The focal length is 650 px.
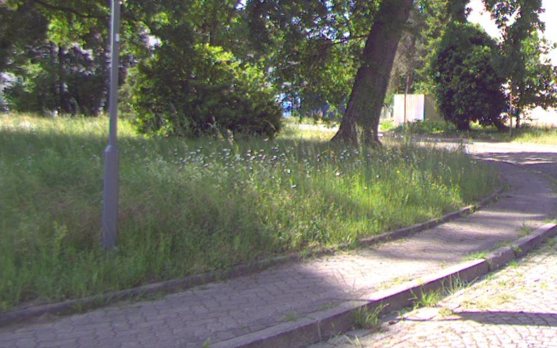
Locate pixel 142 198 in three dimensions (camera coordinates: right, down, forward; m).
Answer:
(-1.24, 0.20, 6.51)

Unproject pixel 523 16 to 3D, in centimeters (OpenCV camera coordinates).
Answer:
(478, -294, 1189)

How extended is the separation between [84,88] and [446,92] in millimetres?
21667

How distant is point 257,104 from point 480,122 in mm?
17605

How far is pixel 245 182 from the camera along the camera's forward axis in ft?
24.4

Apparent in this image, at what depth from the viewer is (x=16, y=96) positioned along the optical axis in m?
41.0

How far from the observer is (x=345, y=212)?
785cm

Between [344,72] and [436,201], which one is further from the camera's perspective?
[344,72]

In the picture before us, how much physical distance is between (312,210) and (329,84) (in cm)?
1290

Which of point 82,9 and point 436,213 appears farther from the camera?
point 82,9

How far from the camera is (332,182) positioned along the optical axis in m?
8.52

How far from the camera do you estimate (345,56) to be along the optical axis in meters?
22.8

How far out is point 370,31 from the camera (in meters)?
19.1

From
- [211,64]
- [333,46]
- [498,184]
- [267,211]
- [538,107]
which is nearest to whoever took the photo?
[267,211]

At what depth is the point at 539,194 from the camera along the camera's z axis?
1101 cm

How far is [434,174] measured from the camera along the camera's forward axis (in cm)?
1022

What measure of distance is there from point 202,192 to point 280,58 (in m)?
14.2

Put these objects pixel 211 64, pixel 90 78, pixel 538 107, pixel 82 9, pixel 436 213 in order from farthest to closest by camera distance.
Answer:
pixel 538 107 → pixel 90 78 → pixel 82 9 → pixel 211 64 → pixel 436 213

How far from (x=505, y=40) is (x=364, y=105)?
6.50 metres

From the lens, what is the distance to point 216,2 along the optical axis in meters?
40.3

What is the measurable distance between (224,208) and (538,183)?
8.23 meters

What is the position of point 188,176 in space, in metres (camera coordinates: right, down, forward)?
(-0.97, 0.01, 7.55)

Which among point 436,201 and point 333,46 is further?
point 333,46
